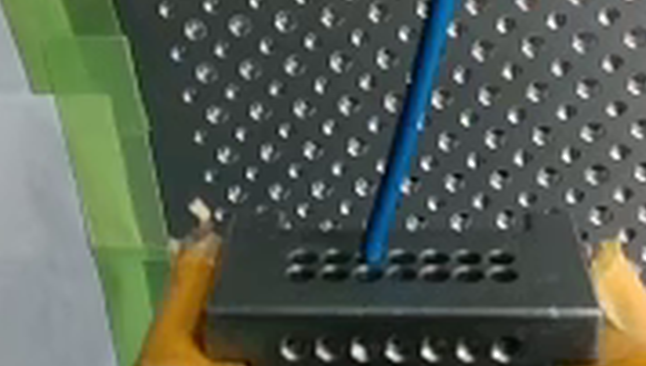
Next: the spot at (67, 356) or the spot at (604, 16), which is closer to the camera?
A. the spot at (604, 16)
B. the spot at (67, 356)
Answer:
A
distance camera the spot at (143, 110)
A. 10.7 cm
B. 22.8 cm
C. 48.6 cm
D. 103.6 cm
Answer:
C
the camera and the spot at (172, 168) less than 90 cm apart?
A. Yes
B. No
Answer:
A
